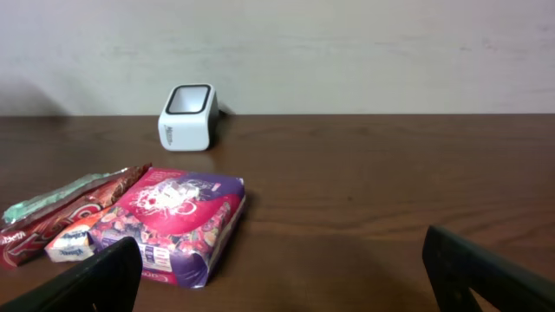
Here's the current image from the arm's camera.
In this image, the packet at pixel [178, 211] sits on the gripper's left.
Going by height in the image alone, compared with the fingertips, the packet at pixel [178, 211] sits higher.
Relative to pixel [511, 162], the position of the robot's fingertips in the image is lower.
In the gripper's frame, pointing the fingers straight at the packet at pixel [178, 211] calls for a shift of 9.6 centimeters left and 9.3 centimeters down.
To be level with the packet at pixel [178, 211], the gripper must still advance 15.4 centimeters.
